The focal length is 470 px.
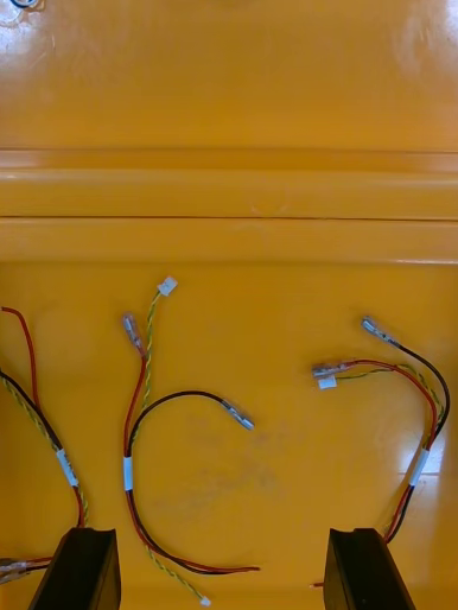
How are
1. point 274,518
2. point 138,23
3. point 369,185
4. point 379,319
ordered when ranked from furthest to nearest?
point 274,518 > point 379,319 > point 138,23 > point 369,185

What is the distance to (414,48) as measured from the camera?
193 mm

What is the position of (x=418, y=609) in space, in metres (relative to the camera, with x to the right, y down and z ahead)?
(0.125, 0.201, 0.302)

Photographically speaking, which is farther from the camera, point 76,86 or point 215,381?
point 215,381

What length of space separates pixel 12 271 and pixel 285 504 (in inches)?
7.77

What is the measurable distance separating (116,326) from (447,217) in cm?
15.5

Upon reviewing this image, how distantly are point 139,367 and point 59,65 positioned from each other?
141 millimetres

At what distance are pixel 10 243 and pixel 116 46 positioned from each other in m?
0.096

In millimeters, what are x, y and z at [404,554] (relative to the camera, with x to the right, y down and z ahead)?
(109, 155, 286)

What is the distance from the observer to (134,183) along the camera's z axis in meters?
0.150

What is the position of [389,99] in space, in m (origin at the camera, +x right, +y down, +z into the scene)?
(0.068, -0.087, 0.199)

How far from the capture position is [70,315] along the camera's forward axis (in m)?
0.231

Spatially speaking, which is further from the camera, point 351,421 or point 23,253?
point 351,421

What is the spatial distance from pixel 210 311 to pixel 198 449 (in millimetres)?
82

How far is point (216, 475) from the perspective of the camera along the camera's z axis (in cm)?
26.4

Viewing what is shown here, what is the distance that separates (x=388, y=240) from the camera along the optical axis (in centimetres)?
15.6

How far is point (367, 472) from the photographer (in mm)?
264

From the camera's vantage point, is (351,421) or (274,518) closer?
(351,421)

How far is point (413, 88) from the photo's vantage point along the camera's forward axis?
0.650 feet

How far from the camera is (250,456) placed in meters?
0.260

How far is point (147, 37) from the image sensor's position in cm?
19.0

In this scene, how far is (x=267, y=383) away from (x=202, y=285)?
6.3 cm

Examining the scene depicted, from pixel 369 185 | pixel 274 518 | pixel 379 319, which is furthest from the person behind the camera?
pixel 274 518
